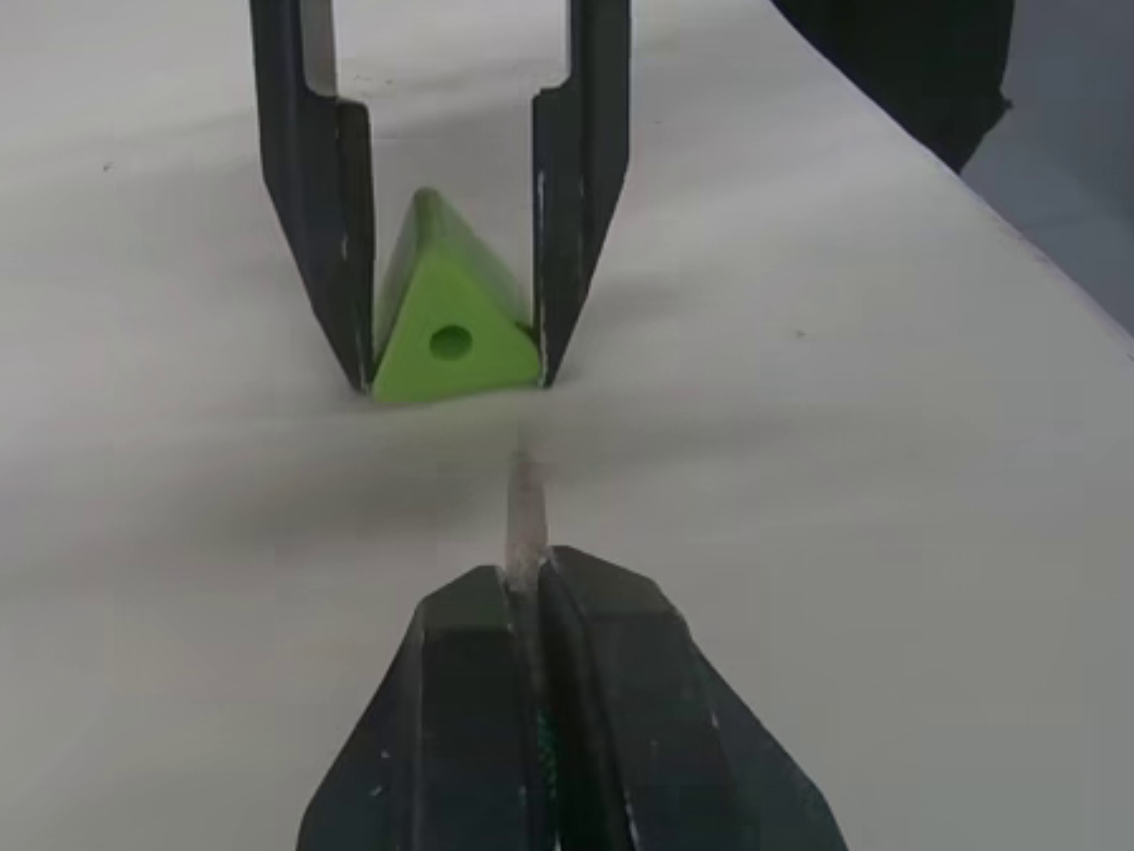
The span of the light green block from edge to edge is 2.6 cm.
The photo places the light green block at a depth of 17.8 cm.
